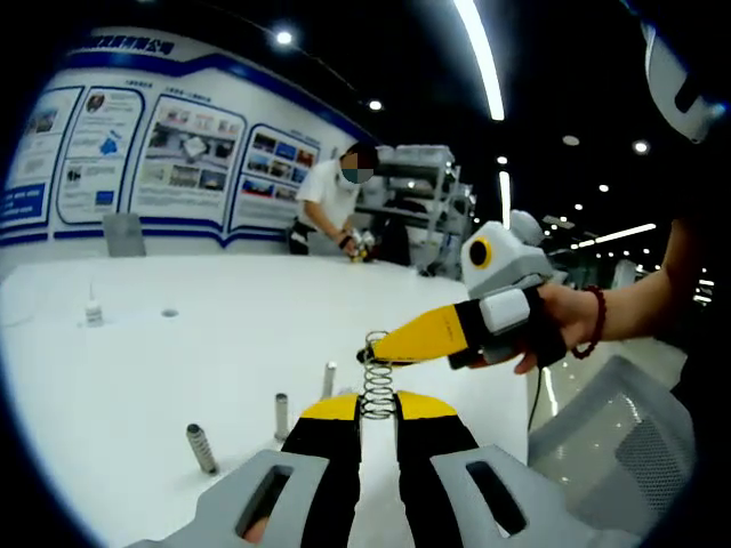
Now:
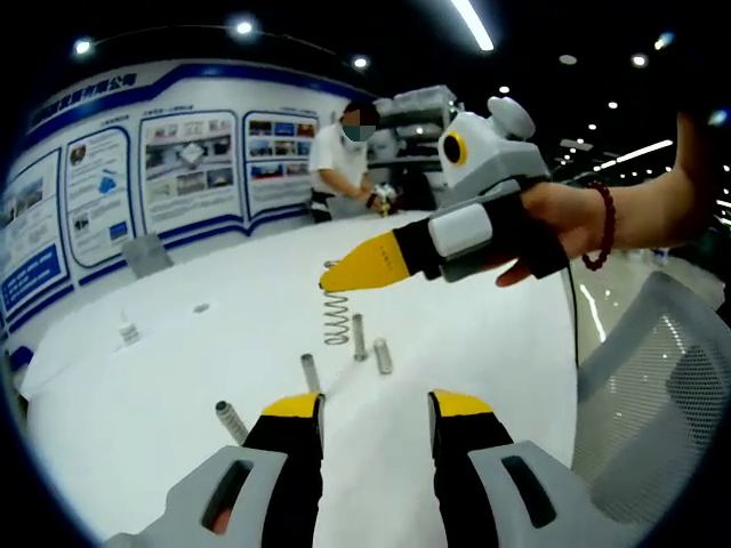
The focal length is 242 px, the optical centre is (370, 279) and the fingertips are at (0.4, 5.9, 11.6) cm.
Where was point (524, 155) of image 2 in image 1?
[538, 259]
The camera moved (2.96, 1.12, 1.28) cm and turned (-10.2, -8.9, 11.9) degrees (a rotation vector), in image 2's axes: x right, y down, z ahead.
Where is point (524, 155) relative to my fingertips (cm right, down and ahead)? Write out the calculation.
In image 1: (538, 259)
Lens distortion: too large to triangulate
Depth by eye ≈ 12.4 cm
Right of the camera ≈ 10.5 cm
Down from the camera ≈ -8.4 cm
Offset = (right, down, depth) - fingertips = (10.5, -8.4, 12.4) - (0.4, 5.9, 11.6) = (10.1, -14.3, 0.8) cm
Would closing now pinch that exact spot? no
